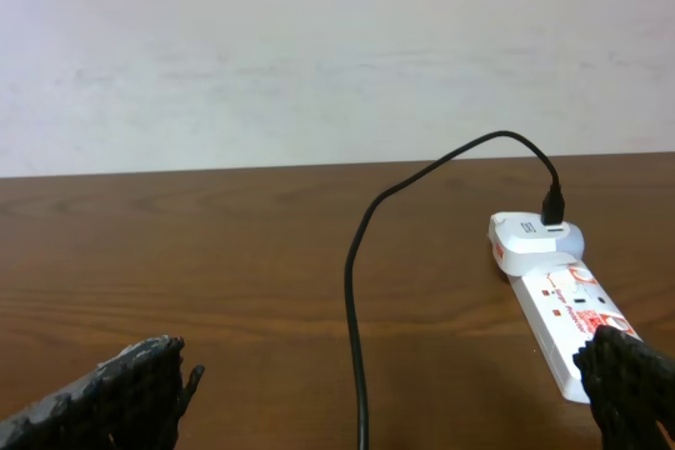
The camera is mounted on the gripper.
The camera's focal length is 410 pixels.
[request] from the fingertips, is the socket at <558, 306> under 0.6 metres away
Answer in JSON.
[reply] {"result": true}
